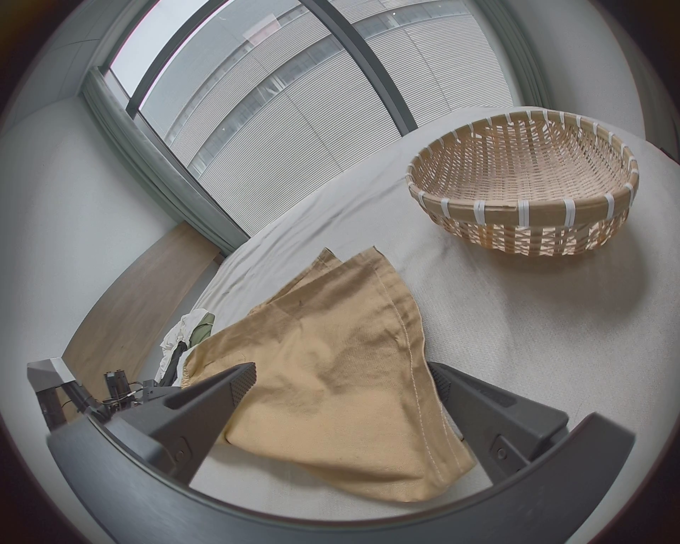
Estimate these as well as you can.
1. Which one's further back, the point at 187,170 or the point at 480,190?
The point at 187,170.
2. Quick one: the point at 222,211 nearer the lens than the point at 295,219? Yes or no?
No.
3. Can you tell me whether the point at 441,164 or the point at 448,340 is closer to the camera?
The point at 448,340.
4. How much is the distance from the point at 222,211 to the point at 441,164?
1.483 m.
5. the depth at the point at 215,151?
1.001 m.
